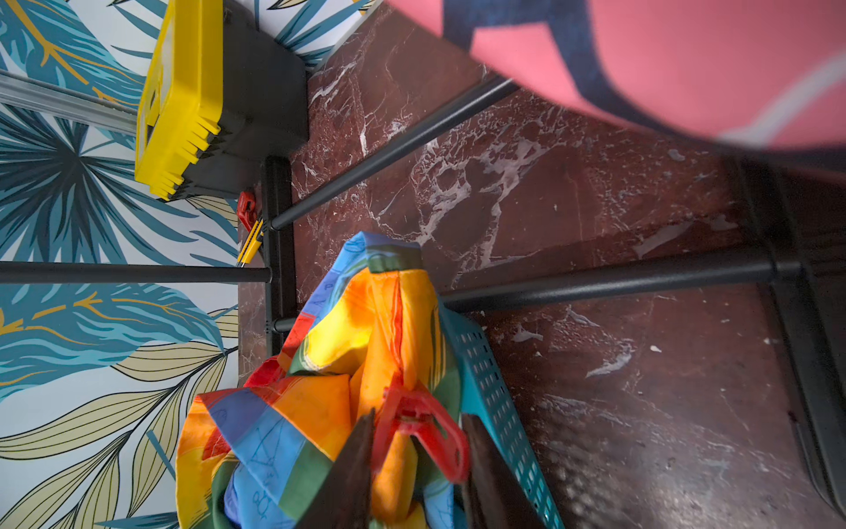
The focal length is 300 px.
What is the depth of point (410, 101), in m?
0.347
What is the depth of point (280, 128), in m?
0.454
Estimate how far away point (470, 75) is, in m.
0.294
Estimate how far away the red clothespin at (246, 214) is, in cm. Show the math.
True size ≈ 7.7 cm
Endpoints: (246, 190), (246, 229)
Size in pixels = 229 - 190 = 39 px
Distance from the camera = focal length × true size / size in pixels = 300 × 7.7 / 39 = 59.2 cm
